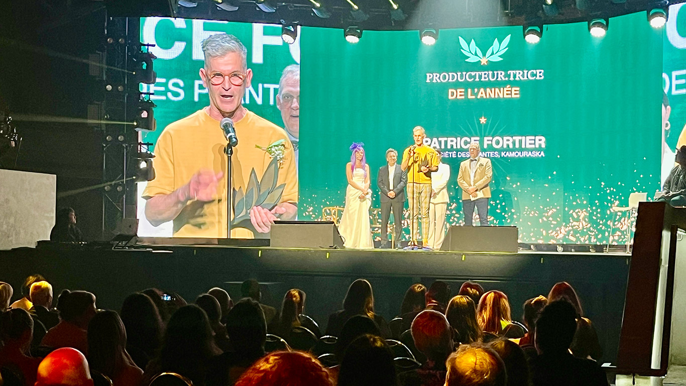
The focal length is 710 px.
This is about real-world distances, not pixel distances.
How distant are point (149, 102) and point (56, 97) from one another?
133cm

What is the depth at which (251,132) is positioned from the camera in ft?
41.0

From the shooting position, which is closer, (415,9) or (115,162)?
(115,162)

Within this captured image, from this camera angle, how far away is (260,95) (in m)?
12.5

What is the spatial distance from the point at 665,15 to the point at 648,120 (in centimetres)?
163

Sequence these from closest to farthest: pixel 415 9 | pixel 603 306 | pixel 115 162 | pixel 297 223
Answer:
pixel 603 306, pixel 297 223, pixel 115 162, pixel 415 9

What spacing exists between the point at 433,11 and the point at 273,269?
6161mm

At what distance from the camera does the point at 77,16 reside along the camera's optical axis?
907 centimetres

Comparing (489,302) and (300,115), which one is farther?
(300,115)

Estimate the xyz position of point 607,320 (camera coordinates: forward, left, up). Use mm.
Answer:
(6148, -2296, -1103)

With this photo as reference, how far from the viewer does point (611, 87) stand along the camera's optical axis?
37.5 feet

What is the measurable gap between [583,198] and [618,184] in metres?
0.57

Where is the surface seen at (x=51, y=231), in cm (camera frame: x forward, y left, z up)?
(815, 335, -44)

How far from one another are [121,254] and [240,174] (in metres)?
5.60

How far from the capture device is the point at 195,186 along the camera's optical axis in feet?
40.2

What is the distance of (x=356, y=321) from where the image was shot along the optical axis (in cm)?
283

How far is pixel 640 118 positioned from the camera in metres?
11.1

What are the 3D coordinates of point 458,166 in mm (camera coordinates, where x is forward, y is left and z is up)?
(12000, -1950, 454)

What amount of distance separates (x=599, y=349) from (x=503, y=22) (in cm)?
877

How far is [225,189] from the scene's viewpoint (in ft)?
40.3

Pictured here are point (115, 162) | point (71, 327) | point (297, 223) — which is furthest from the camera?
point (115, 162)

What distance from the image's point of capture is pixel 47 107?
868 centimetres
